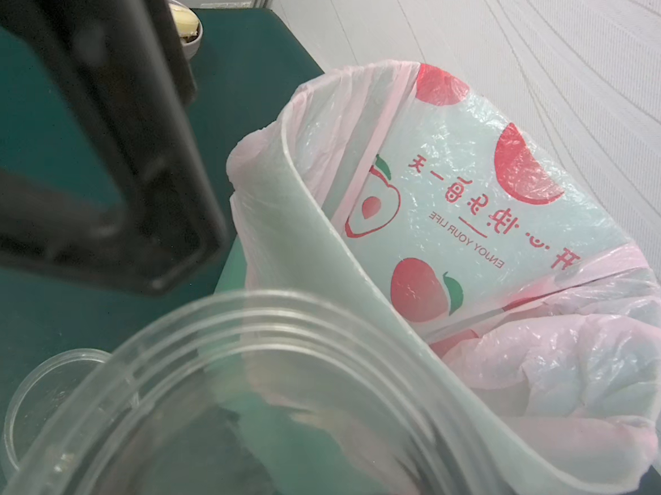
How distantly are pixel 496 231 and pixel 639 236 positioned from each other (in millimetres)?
337

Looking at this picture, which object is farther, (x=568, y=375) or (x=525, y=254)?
(x=525, y=254)

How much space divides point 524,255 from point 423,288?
0.257 ft

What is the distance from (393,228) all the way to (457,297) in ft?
0.236

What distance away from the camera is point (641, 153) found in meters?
0.507

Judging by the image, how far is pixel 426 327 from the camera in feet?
1.123

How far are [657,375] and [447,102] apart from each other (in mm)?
198

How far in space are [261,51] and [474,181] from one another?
0.550 m

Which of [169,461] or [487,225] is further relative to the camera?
[487,225]

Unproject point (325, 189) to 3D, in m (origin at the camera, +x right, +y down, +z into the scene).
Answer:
(-0.005, -0.042, 0.288)

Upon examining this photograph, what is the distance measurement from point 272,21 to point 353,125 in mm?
660

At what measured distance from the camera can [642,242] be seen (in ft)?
1.764

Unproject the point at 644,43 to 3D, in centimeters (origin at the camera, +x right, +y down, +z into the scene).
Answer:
(34.7, -21.7, 46.7)

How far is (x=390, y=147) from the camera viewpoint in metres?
0.317

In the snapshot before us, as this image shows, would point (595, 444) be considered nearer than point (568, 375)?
Yes

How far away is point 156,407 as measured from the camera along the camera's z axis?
8.2cm

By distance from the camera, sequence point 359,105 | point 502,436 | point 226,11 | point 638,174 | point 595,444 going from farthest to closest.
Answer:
1. point 226,11
2. point 638,174
3. point 359,105
4. point 595,444
5. point 502,436

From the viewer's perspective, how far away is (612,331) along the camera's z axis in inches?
9.62

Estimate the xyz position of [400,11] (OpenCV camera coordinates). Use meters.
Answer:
(0.113, -0.366, 0.628)

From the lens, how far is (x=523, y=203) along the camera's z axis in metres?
0.304

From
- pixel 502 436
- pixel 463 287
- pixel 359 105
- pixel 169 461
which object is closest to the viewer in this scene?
pixel 169 461

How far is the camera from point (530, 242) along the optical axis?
1.011ft

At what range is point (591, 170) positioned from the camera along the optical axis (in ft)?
1.790
